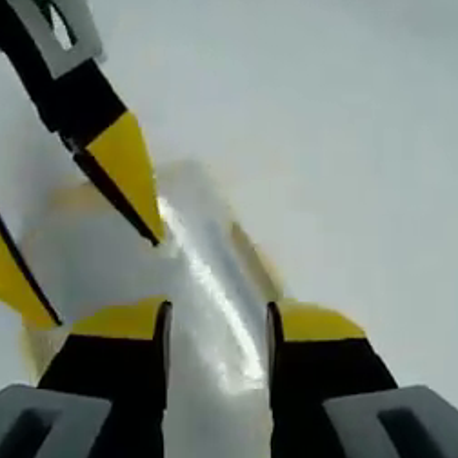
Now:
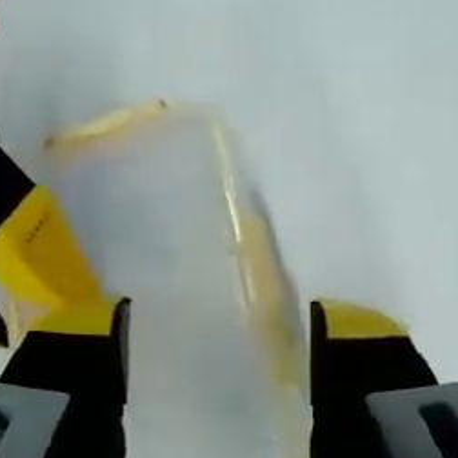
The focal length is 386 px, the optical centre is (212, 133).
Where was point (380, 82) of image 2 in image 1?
[323, 137]
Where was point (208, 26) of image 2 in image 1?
[172, 107]
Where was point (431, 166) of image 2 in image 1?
[376, 189]
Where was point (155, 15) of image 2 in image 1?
hidden
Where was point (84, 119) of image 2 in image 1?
[67, 190]
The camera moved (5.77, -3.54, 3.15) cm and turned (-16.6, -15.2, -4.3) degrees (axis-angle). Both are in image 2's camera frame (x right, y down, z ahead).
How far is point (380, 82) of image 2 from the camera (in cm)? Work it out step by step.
In image 1: (323, 137)
Lens distortion: too large to triangulate
Depth by eye: about 21.1 cm
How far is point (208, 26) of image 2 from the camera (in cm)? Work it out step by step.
In image 1: (172, 107)
Lens distortion: small
Corrected for the turn = (172, 107) rotated by (16.6, 15.2, 4.3) degrees = (283, -12)
Shift in x = 283 - 208 = 75 px
Pixels from centre = 283 - 212 = 71 px
Depth = (focal length * move right - pixels from centre * move ahead) / shift = (386 * 5.77 - 71 * 3.15) / 75 = (2227.22 - 223.65) / 75 = 2003.57 / 75 = 26.7 cm
